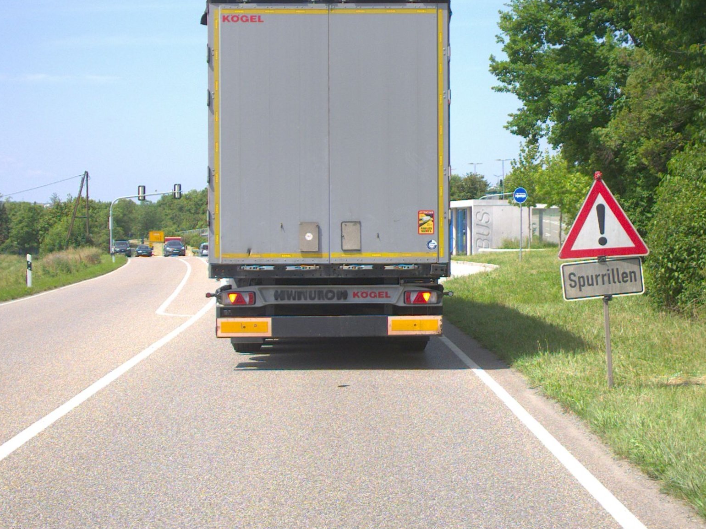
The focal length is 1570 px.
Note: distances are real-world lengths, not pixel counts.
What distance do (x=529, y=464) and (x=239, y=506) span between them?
7.71ft

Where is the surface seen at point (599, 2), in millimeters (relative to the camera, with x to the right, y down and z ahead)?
(7090, -7513, 45128)

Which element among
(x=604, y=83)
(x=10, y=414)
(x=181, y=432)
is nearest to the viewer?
(x=181, y=432)

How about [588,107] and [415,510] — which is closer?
[415,510]

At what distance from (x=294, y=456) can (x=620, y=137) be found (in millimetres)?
33439

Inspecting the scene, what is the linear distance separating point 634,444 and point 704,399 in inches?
99.5

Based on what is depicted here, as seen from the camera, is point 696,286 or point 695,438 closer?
point 695,438

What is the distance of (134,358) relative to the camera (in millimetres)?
18147

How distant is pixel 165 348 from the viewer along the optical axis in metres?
19.6

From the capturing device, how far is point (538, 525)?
26.0ft

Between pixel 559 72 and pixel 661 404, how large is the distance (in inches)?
1260

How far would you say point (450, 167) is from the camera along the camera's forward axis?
15.7 m

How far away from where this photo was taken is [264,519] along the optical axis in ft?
26.8

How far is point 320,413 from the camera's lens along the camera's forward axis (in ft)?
41.4

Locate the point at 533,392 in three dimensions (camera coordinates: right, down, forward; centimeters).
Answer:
(165, 117, 1434)

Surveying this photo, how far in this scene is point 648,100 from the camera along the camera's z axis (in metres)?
38.3

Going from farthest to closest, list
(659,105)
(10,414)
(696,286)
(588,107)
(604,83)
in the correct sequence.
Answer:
(604,83) → (588,107) → (659,105) → (696,286) → (10,414)

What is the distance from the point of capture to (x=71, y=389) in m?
14.7

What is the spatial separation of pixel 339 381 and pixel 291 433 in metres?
3.67

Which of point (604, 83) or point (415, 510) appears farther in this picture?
point (604, 83)

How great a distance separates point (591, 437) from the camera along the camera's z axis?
37.2 feet

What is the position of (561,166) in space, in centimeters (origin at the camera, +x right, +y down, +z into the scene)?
(933, -434, 7011)

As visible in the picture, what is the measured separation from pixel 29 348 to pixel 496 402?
343 inches
